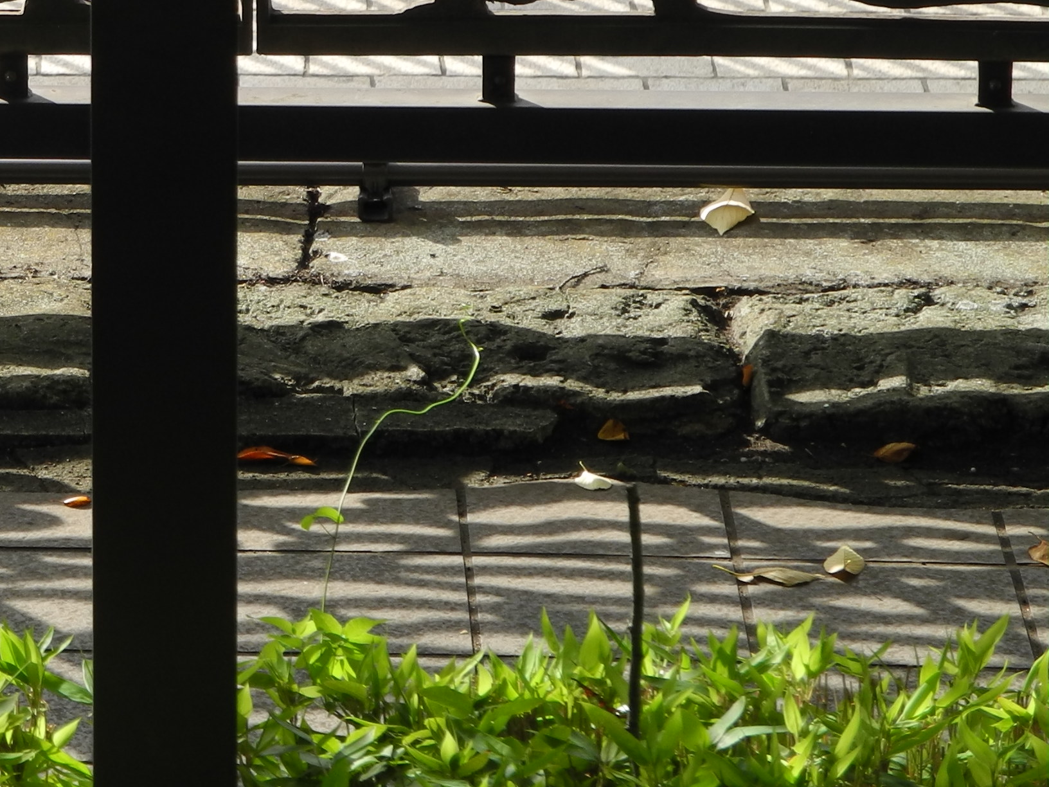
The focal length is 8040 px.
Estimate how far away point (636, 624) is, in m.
7.213
